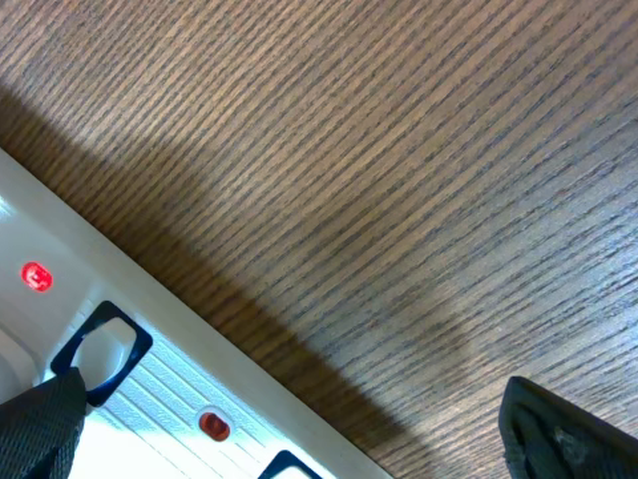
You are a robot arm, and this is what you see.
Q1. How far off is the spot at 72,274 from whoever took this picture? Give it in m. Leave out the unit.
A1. 0.097

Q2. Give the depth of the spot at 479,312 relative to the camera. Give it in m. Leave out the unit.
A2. 0.108

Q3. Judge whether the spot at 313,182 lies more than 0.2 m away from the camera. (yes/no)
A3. No

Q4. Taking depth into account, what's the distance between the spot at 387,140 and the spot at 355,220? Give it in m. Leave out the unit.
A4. 0.020

